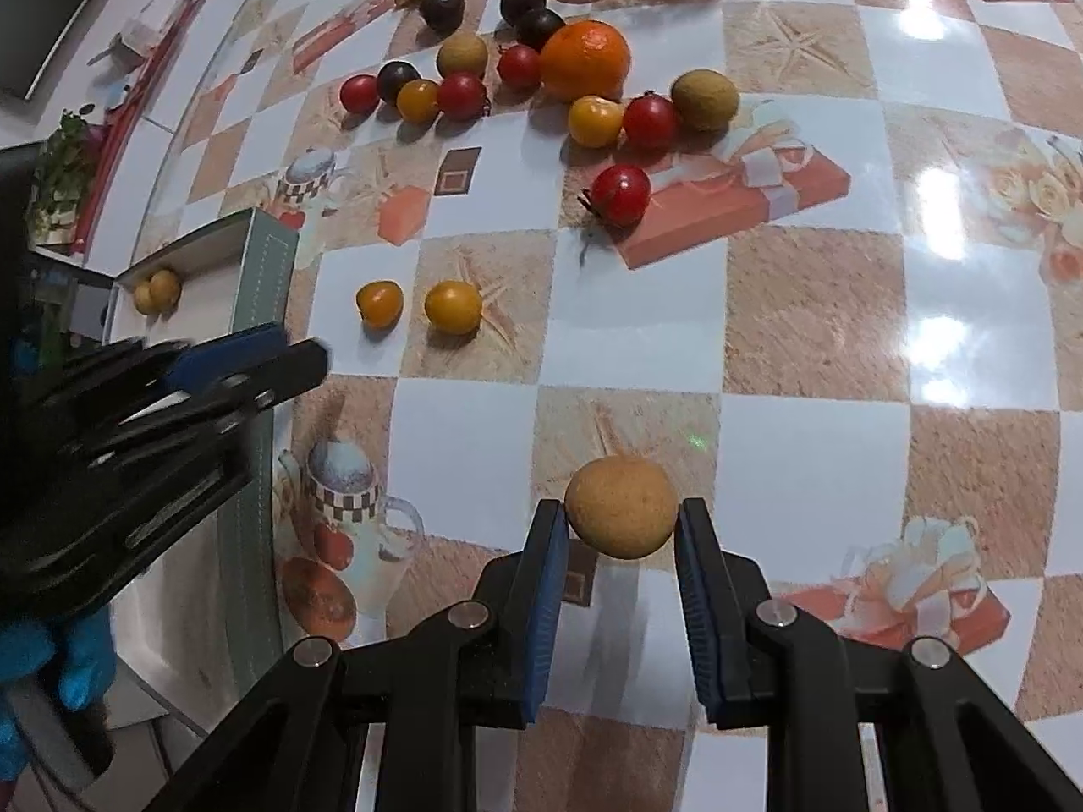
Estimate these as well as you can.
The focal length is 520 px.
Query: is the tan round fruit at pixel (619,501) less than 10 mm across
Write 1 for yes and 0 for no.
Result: 0
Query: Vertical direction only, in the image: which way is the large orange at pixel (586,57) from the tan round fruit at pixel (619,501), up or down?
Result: up
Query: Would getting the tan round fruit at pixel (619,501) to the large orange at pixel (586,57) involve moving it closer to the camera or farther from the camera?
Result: farther
